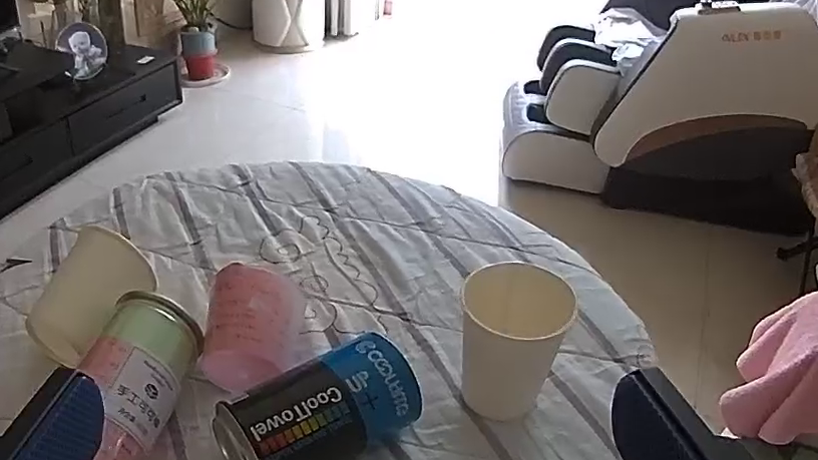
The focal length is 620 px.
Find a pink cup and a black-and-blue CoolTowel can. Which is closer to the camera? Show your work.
Pink cup: at (253, 324), depth ≈ 38.2 cm
Black-and-blue CoolTowel can: at (303, 423), depth ≈ 31.7 cm
Compare the depths: 31.7 < 38.2
Closer: black-and-blue CoolTowel can
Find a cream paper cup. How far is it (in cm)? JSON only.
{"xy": [519, 311], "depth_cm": 39.4}
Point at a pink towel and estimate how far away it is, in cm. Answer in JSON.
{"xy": [815, 360], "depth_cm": 61.7}
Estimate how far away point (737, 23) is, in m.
1.397
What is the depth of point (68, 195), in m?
1.823
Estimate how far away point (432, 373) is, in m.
0.418
